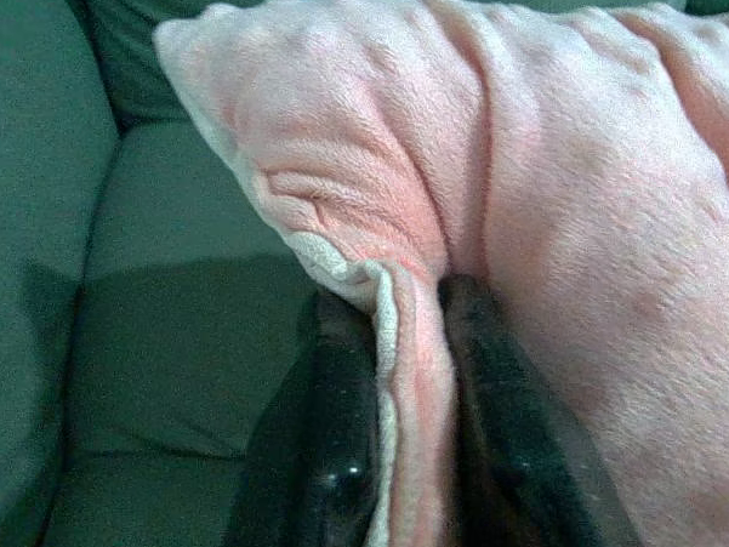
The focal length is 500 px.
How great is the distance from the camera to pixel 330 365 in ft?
0.216

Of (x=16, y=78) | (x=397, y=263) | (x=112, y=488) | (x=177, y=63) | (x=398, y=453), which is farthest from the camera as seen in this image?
(x=16, y=78)

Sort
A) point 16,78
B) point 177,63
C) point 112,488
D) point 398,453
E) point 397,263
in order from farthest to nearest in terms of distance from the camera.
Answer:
1. point 16,78
2. point 112,488
3. point 177,63
4. point 397,263
5. point 398,453

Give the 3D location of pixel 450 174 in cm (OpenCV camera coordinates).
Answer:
(1.7, -1.9, 9.5)

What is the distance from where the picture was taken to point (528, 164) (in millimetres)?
91

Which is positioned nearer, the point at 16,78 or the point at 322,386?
the point at 322,386

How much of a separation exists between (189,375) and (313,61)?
215 millimetres

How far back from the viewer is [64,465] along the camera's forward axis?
0.259 m

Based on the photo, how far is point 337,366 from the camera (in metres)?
0.065

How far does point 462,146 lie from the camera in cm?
9.5

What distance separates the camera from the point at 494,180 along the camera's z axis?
9.3 cm

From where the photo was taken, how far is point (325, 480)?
5.4 centimetres

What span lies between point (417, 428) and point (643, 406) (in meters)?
0.034

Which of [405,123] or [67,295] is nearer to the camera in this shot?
[405,123]

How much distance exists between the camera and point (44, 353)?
0.887 feet

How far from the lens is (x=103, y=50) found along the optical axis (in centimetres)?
34.8

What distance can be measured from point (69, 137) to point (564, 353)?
0.354 meters

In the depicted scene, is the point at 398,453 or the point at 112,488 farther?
the point at 112,488

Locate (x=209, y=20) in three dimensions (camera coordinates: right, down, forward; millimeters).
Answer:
(-39, -64, 124)

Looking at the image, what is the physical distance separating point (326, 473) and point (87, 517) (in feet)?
0.799

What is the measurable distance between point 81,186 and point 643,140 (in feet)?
1.137

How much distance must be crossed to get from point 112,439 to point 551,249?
252mm

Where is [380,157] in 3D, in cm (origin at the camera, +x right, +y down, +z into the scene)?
(0.3, -2.2, 9.2)
